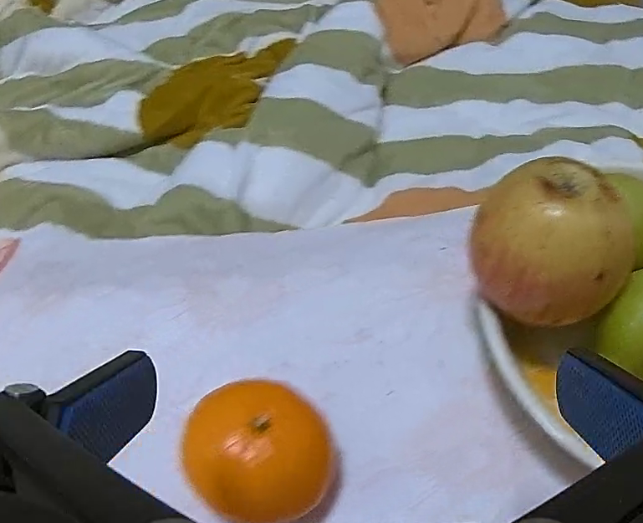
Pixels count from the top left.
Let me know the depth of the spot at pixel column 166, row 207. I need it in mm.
The depth is 562 millimeters.
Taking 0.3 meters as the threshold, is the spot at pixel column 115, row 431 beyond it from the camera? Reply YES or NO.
NO
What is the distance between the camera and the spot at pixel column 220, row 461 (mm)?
Looks like 219 millimeters.
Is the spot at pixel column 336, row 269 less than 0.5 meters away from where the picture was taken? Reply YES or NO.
YES
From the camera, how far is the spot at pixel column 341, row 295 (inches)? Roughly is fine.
13 inches.
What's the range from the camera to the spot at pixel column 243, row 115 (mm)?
The depth is 656 millimeters.
